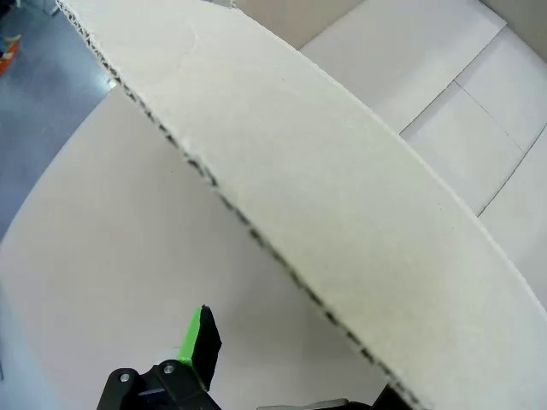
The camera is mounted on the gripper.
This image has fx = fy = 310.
Can you tell how far the spot at (78,68) is from the camera? (Unit: cm) Just the number. 154.1
From the camera's point of view, which is nearer: the spot at (114,105) or the spot at (305,393)? spot at (305,393)
In this photo, does the spot at (495,61) lie less than 40 centimetres from the point the shot was taken from? Yes or no? yes
What distance separates the spot at (225,237) from the camera? (Unit: cm) Just the number. 25.9
Camera-to-spot at (97,386) range? (Unit: cm) Just the number. 26.9
